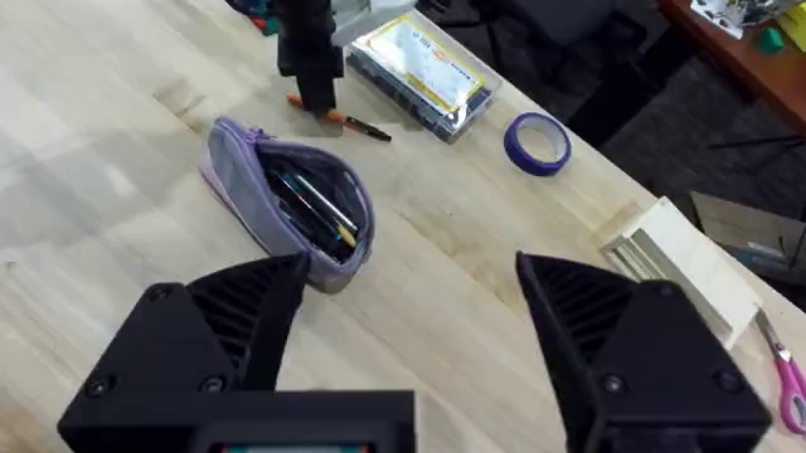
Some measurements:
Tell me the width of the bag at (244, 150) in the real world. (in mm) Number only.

115

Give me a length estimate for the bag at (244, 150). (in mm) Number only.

210

